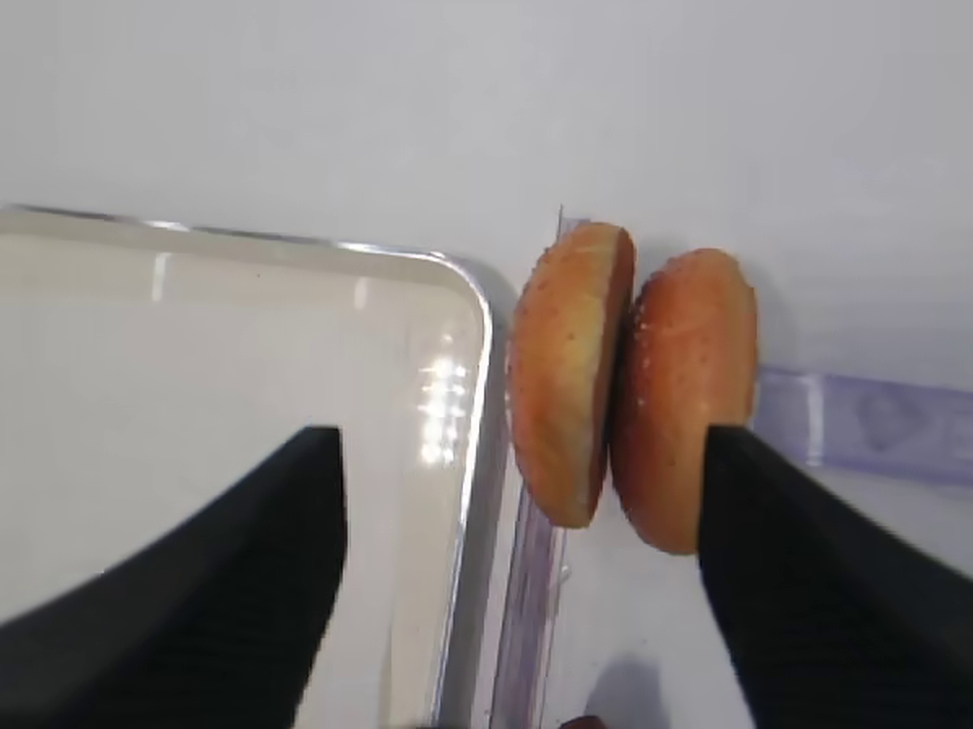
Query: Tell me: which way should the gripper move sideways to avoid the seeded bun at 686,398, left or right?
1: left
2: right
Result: 1
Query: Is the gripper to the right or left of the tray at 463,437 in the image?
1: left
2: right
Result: 2
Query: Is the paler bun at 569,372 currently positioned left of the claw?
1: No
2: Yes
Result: 1
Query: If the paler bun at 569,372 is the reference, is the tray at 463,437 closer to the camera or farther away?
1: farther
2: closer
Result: 1
